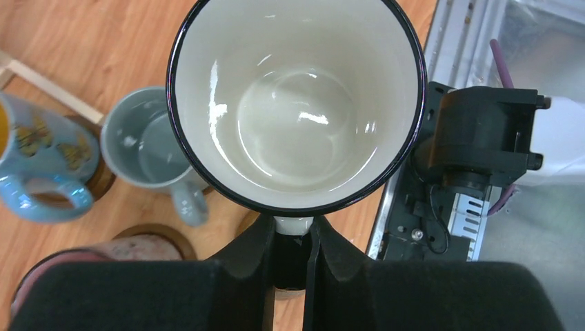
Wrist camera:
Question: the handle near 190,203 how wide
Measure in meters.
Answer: 0.030 m, roughly.

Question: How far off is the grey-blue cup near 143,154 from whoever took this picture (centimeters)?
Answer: It's roughly 32.8 cm from the lens.

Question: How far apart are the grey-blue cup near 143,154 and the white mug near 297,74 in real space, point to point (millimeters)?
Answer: 263 mm or so.

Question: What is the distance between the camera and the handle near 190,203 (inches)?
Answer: About 10.5 in.

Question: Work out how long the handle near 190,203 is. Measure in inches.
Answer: It comes to about 1.6 in.

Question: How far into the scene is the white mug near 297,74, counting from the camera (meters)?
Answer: 0.130 m, roughly.

